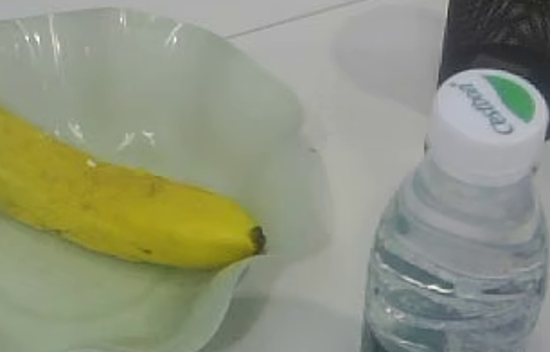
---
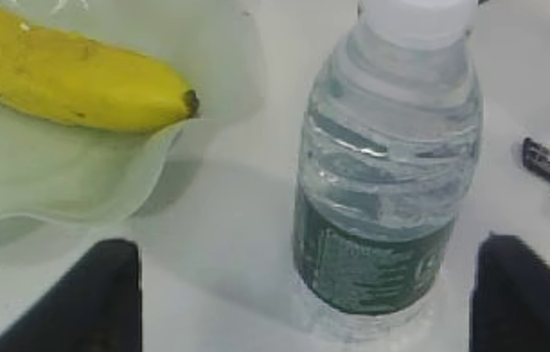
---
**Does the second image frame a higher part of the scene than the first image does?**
no

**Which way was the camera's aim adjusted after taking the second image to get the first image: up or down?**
up

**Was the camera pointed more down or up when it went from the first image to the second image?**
down

